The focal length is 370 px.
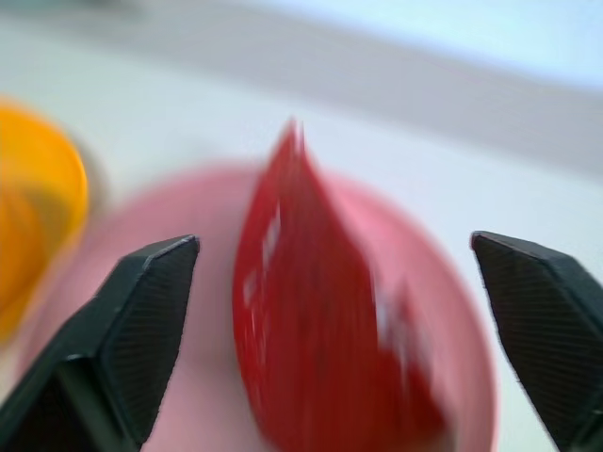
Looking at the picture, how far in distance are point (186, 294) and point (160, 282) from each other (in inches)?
0.66

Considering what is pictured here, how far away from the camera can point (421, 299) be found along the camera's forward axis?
18.9 cm

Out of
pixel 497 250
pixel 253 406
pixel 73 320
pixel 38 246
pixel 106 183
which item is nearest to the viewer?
pixel 73 320

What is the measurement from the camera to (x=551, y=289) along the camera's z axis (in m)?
0.069

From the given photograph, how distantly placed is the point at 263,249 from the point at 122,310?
0.363 ft

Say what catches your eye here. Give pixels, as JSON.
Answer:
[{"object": "slice", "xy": [310, 310]}]

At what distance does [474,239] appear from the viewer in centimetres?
9.9

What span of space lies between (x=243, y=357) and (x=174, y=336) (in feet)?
0.252

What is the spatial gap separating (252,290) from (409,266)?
9.0 cm

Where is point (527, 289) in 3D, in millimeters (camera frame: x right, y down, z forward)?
(48, 13, 77)

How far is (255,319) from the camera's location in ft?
0.511

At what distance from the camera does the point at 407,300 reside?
0.170m

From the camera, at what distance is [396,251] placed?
204 millimetres

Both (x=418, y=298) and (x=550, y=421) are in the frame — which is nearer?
(x=550, y=421)

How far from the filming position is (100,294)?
0.216ft

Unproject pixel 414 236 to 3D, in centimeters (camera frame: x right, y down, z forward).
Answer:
(7.0, 0.7, 22.2)

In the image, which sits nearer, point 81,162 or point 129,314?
point 129,314

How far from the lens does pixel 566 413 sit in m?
0.066
